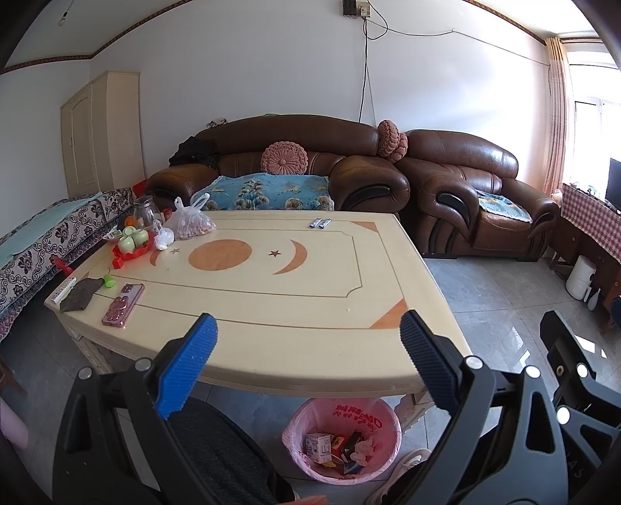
- Find a pink phone and give the pixel.
- <123, 304>
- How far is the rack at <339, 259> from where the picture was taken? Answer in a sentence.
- I can't find the rack in this picture.
- the depth at the pink-lined trash bin? Tell me briefly.
- About 0.529 m.
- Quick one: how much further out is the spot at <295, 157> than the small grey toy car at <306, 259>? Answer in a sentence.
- I'd need a view that shows the small grey toy car, and this one doesn't.
